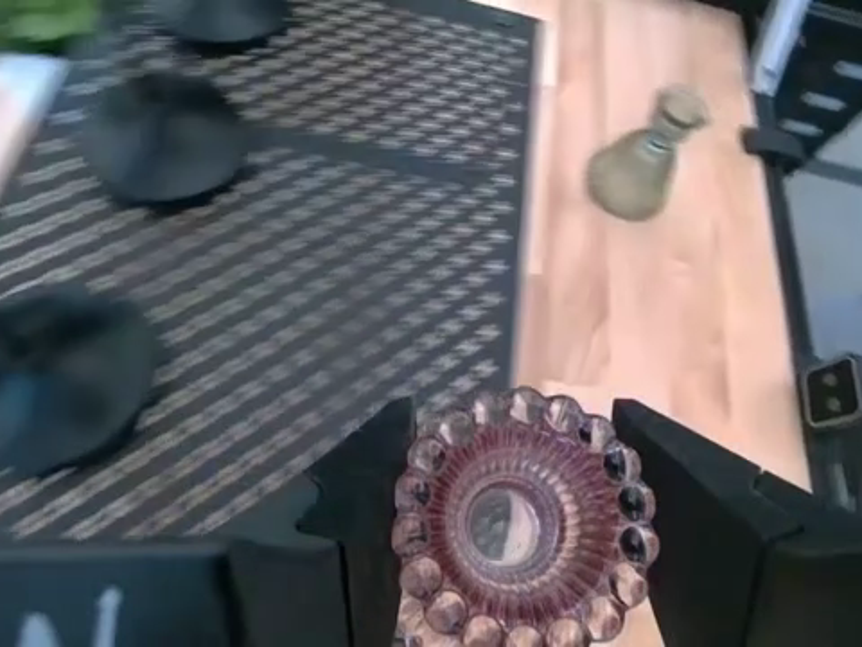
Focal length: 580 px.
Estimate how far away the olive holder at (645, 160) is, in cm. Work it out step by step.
True size ≈ 10.3 cm
Edge pixels: (601, 208), (705, 104)
Size in pixels = √((705 − 601)² + (208 − 104)²) = 147 px
Distance from the camera = focal length × true size ÷ size in pixels = 580 × 10.3 ÷ 147 = 40.6 cm
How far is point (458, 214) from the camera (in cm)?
26.6
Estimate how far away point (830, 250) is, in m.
1.660
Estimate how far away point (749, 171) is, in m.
0.512
